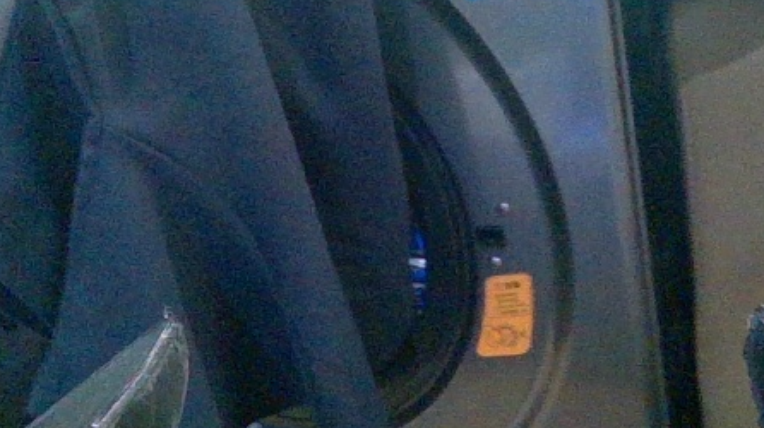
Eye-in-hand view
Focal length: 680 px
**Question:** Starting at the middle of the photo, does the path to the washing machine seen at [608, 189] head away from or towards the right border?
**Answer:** towards

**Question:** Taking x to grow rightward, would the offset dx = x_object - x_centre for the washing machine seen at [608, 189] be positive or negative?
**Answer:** positive

